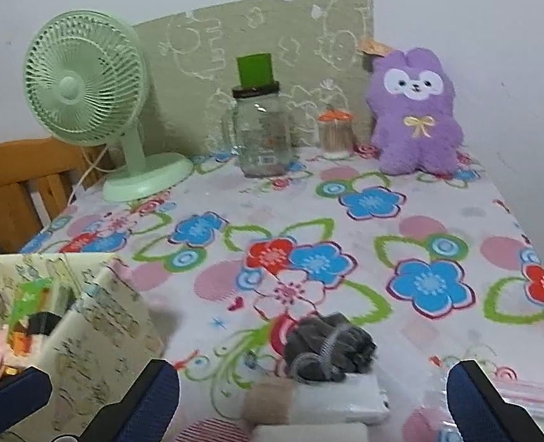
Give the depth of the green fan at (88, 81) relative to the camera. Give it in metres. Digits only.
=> 0.485
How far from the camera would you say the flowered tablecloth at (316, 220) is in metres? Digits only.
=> 0.461
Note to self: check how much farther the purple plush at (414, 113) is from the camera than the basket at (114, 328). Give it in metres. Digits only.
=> 0.276
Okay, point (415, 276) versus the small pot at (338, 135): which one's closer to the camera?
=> point (415, 276)
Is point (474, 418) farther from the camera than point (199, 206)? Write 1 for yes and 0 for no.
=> 0
